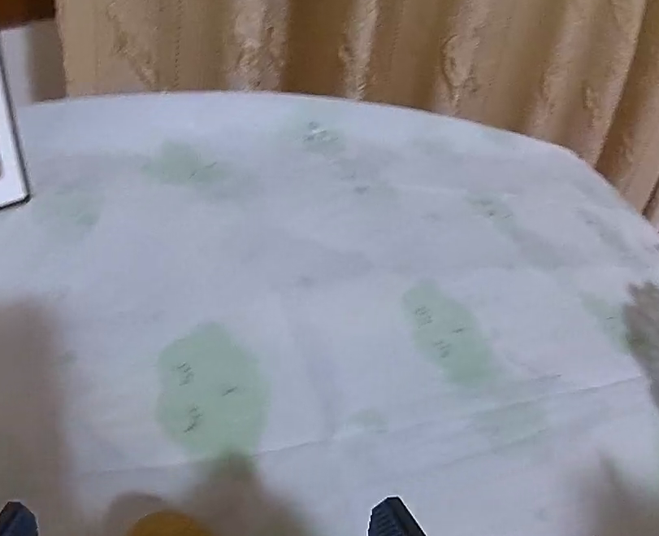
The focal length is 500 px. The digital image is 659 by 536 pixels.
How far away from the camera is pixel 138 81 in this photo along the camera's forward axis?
0.57 meters

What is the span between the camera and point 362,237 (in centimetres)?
29.5

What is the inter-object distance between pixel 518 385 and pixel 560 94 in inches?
28.42

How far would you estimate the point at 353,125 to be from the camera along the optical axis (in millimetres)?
420

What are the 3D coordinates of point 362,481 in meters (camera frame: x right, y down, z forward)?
(0.014, 0.075, 0.170)

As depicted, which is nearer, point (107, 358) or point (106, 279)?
point (107, 358)

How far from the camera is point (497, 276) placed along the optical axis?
0.30m

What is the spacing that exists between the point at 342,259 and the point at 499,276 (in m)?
0.10

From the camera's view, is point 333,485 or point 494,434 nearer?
point 333,485

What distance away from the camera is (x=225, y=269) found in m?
0.25

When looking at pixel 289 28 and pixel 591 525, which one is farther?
pixel 289 28

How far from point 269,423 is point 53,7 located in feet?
1.99

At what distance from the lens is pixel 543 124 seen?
0.79 m

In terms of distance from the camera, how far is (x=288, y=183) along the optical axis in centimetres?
32.8

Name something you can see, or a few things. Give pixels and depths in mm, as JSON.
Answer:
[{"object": "table", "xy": [290, 291], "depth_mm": 242}]

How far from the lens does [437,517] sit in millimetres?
164

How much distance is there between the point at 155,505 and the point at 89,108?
0.30 meters

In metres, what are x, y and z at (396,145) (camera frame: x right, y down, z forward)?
(0.060, -0.105, 0.420)
